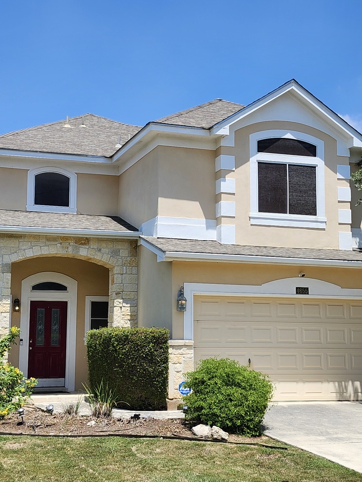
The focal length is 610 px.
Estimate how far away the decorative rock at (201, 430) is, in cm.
907.0
